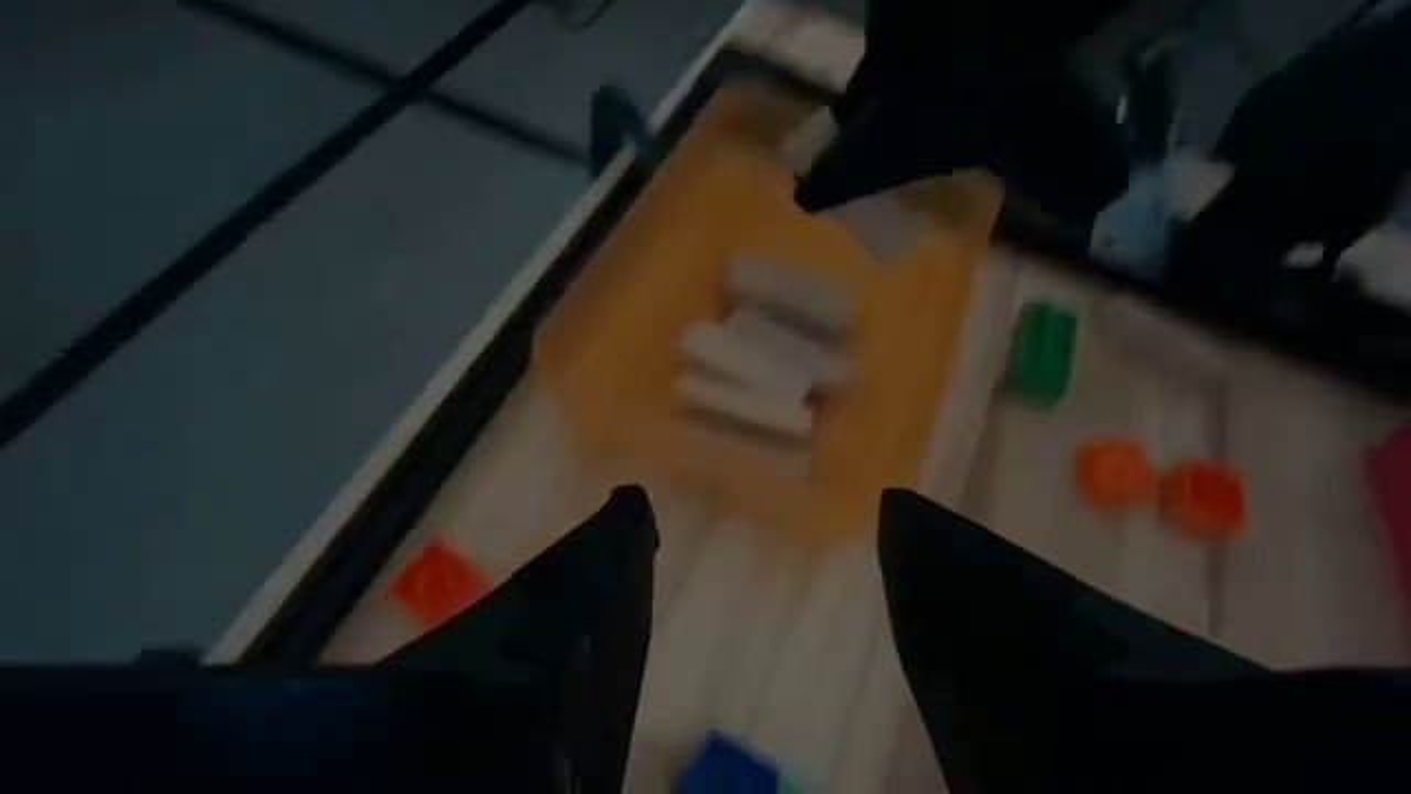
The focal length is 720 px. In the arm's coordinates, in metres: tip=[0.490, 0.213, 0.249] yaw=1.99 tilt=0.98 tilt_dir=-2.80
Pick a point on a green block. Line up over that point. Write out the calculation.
Green block: pixel (1046, 329)
Where the gripper would land: (675, 777)
Offset right in the image ≈ 0.218 m
Offset up in the image ≈ 0.243 m
Image right, in the arm's axes = (cos(yaw), sin(yaw)) = (cos(1.99), sin(1.99)) = (-0.407, 0.913)
Image up, in the arm's axes = (-sin(yaw), cos(yaw)) = (-0.913, -0.407)
Move = offset right × image right + offset up × image up = 0.218 × (-0.407, 0.913) + 0.243 × (-0.913, -0.407) = (-0.311, 0.100) m
New position = tip + move = (0.490, 0.213) + (-0.311, 0.100) = (0.179, 0.313) m
Distance to move = √((-0.311)² + 0.100²) = 0.327 m
Lined up to begin with (within 0.02 m)? 0.327 ≥ 0.02, so no
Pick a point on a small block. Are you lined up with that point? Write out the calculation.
Small block: pixel (444, 583)
Where the gripper would land: (675, 777)
Offset right in the image ≈ -0.106 m
Offset up in the image ≈ 0.070 m
Image right, in the arm's axes = (cos(yaw), sin(yaw)) = (cos(1.99), sin(1.99)) = (-0.407, 0.913)
Image up, in the arm's axes = (-sin(yaw), cos(yaw)) = (-0.913, -0.407)
Move = offset right × image right + offset up × image up = -0.106 × (-0.407, 0.913) + 0.070 × (-0.913, -0.407) = (-0.021, -0.125) m
New position = tip + move = (0.490, 0.213) + (-0.021, -0.125) = (0.469, 0.088) m
Distance to move = √((-0.021)² + (-0.125)²) = 0.127 m
Lined up (within 0.02 m)? 0.127 ≥ 0.02, so no
